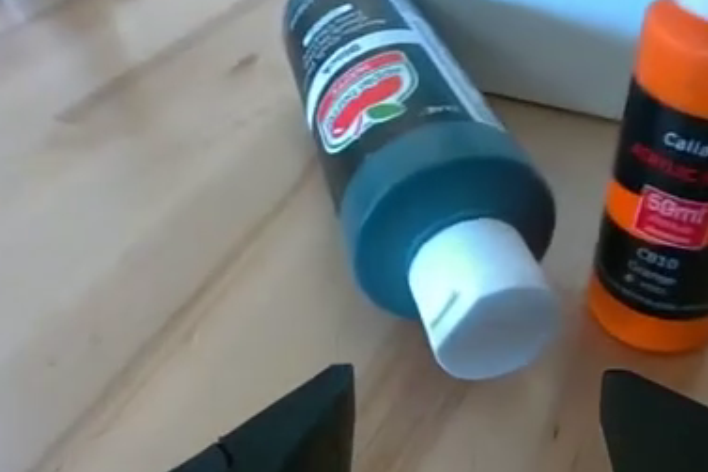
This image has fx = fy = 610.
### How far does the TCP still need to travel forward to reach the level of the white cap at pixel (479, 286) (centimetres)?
0.9 centimetres

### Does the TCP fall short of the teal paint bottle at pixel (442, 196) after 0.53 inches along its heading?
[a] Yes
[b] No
[a] Yes

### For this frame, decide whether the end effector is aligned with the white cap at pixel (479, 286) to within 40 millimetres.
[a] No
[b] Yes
[b] Yes

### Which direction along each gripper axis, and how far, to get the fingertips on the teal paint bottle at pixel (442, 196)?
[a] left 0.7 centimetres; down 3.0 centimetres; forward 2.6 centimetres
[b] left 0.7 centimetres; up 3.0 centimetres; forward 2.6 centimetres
[b] left 0.7 centimetres; up 3.0 centimetres; forward 2.6 centimetres

